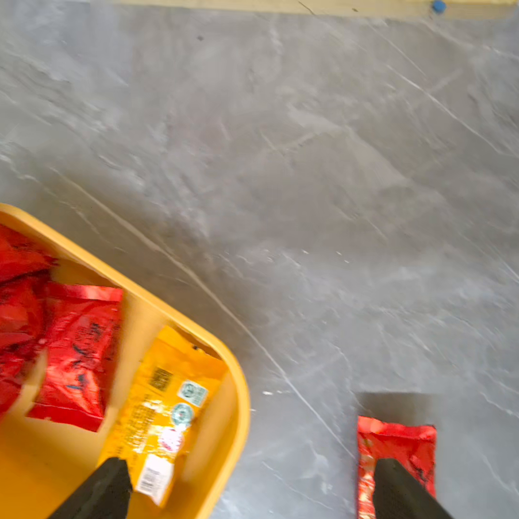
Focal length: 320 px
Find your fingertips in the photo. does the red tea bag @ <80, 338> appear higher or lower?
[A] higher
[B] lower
A
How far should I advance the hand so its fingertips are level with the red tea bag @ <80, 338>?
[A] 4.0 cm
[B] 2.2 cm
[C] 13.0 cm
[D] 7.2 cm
C
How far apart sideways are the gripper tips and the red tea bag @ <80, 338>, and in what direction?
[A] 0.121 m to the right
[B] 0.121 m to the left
B
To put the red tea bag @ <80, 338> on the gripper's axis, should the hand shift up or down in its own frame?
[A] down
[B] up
A
